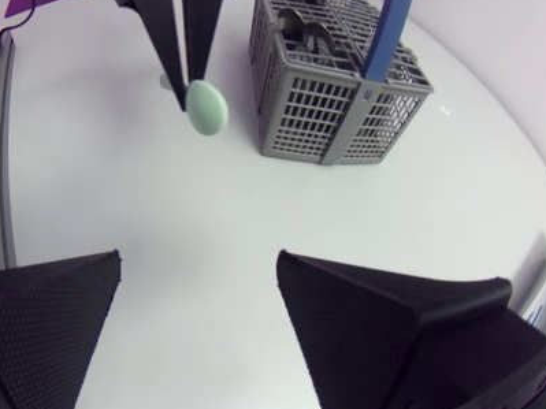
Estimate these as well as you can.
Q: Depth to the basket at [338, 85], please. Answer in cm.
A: The depth is 23.4cm.
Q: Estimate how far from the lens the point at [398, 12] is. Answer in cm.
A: Close to 17.3cm.
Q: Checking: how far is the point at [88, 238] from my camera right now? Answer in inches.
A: It's roughly 9.2in from the lens.
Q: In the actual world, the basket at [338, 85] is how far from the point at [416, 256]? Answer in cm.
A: My estimate is 18.8cm.
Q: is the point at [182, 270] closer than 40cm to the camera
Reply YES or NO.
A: YES
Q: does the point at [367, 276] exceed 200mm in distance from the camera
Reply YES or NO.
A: NO
